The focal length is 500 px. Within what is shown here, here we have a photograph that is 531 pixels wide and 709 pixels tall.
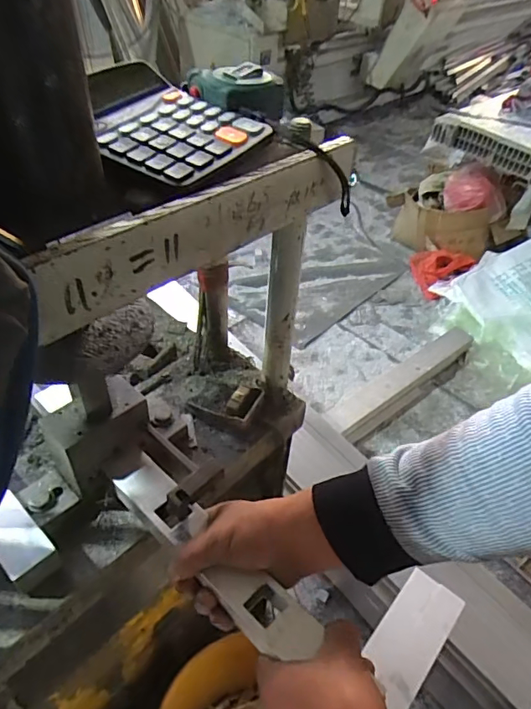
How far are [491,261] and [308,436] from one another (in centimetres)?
116.9

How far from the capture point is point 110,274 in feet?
0.962

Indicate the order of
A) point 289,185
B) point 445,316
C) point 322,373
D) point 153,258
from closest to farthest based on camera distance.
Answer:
1. point 153,258
2. point 289,185
3. point 322,373
4. point 445,316

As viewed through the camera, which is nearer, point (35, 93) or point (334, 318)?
point (35, 93)

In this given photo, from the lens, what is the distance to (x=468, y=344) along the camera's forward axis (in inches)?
66.43

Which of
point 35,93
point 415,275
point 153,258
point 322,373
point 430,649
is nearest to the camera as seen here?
point 35,93

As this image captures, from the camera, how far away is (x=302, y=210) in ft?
1.333

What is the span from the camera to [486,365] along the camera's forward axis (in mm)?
1690

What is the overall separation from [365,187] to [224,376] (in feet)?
7.217

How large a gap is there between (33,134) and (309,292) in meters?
1.677

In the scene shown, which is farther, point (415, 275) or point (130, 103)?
point (415, 275)

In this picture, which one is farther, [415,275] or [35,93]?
[415,275]

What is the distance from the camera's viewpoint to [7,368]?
9.31 inches

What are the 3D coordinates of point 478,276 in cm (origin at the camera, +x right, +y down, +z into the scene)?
(80.7, -29.7, 188.9)

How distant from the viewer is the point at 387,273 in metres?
2.028

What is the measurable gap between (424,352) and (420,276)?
50.7cm

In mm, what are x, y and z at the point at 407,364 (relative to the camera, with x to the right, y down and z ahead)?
(448, 33, 1574)

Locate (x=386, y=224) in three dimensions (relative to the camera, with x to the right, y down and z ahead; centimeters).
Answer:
(56.4, -60.7, 232.5)

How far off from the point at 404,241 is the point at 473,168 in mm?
390

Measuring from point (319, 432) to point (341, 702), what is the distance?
0.950 meters

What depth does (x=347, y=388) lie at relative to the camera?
160.3cm

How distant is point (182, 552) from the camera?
409mm

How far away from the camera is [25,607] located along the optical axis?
0.438 metres
